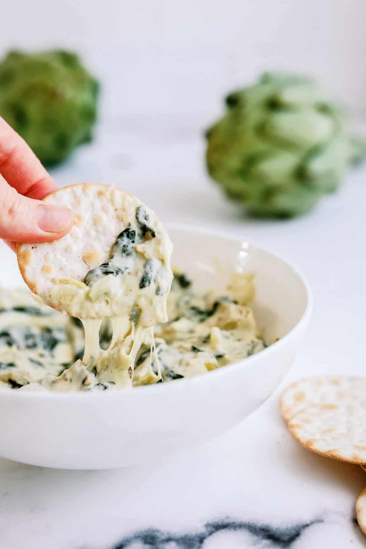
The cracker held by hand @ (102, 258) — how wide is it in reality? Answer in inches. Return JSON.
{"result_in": 2.4}
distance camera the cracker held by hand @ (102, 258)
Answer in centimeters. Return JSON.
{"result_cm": 38.7}
